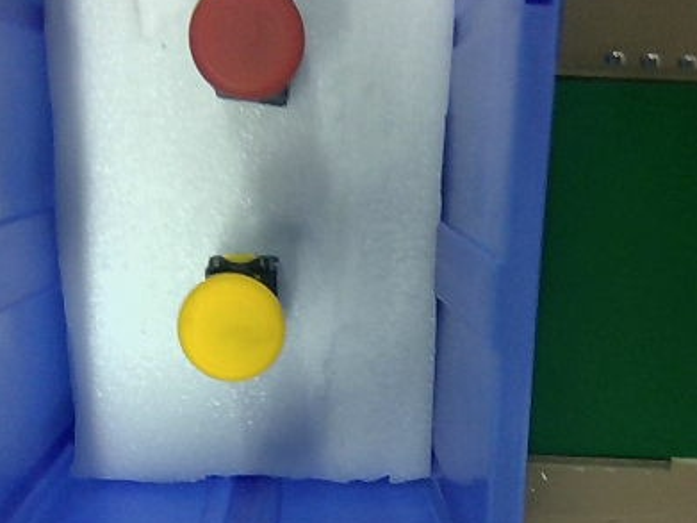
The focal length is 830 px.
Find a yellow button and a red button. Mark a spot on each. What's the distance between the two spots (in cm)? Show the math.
Yellow button: pixel (232, 325), depth ≈ 29.2 cm
Red button: pixel (248, 40), depth ≈ 27.5 cm
Offset across the image ≈ 9.5 cm
Depth offset = 29.2 - 27.5 = 1.7 cm
Total distance = √(offset across the image² + depth offset²) = √(9.5² + 1.7²) = 9.7 cm
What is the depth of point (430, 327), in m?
0.369
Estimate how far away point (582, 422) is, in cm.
34.2
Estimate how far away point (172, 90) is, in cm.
34.9
